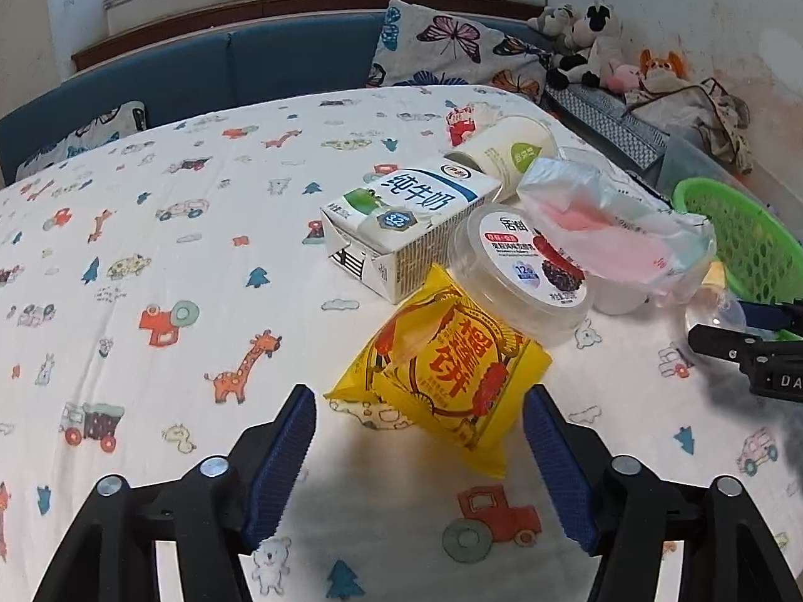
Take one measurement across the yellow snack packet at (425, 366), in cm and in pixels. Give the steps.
Physical size ~ 6.9 cm
Opposite edges: (378, 329), (510, 433)
Size in pixels = sqrt((510 - 378)**2 + (433 - 329)**2) = 168 px
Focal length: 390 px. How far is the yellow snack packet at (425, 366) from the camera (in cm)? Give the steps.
Distance = focal length * physical size / size in pixels = 390 * 6.9 / 168 = 16.0 cm
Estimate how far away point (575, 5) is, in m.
1.138
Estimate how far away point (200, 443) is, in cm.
15.8
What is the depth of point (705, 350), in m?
0.189
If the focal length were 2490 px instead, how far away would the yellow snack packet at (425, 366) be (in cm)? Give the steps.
Distance = focal length * physical size / size in pixels = 2490 * 6.9 / 168 = 102.3 cm
